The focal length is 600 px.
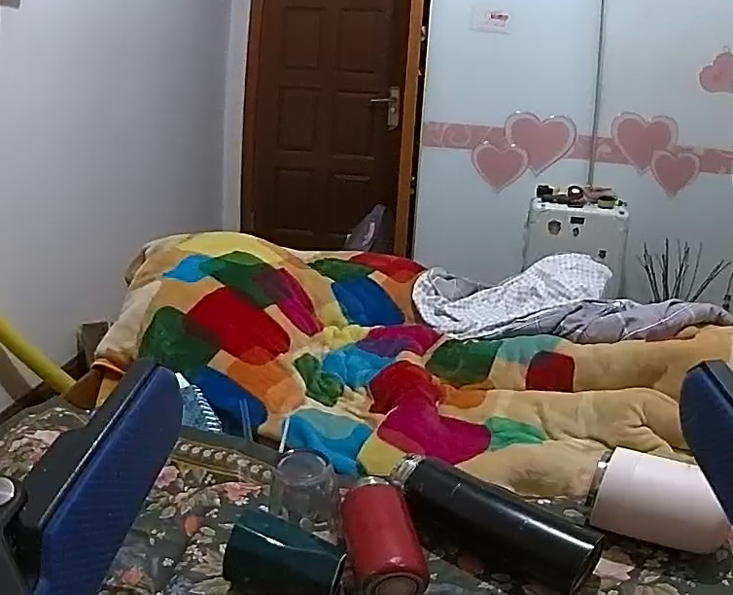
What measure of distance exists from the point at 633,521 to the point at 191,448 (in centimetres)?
56.7

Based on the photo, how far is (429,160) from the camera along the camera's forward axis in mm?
2350

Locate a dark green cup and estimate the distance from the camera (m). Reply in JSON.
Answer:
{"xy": [279, 560], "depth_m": 0.448}

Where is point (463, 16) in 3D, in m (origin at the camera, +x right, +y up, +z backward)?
(0.371, 1.104, -2.147)

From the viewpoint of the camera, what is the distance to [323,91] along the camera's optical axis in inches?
114.97

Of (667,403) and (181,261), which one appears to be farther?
(181,261)

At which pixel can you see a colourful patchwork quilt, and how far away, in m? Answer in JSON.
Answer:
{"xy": [390, 358], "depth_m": 1.068}

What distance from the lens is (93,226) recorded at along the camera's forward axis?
1.929 metres

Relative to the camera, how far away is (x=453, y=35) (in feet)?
7.147

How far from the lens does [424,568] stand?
0.451 m

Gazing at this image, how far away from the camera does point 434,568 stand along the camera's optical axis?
1.656 ft

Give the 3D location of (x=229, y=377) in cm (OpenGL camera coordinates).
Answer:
(-20.8, -12.5, -89.1)

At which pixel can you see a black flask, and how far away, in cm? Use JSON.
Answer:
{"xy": [495, 510], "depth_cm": 49.5}

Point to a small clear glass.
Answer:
(300,481)

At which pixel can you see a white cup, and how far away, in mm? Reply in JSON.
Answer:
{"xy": [658, 505], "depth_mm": 475}

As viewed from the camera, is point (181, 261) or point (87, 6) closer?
point (181, 261)

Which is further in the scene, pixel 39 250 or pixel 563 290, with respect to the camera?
pixel 39 250

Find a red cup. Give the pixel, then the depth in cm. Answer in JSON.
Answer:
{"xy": [382, 540], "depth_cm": 46.9}

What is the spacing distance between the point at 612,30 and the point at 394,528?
2217 mm

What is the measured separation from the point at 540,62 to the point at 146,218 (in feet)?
5.610

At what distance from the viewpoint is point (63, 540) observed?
0.078m

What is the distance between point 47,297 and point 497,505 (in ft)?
5.378

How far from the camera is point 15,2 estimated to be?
4.204ft
